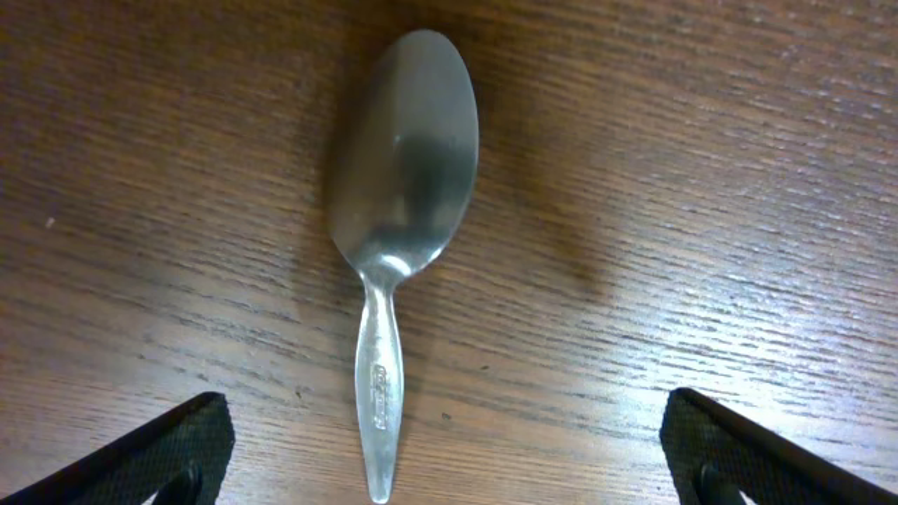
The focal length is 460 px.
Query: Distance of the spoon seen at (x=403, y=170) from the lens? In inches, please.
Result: about 3.2 inches
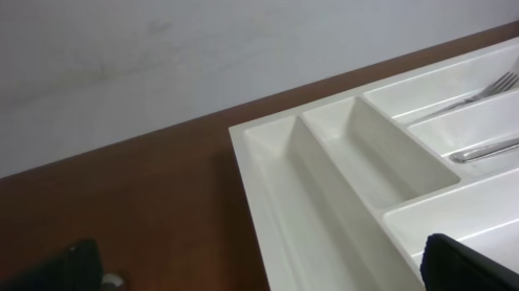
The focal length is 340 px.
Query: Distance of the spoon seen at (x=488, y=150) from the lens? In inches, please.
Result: about 14.4 inches
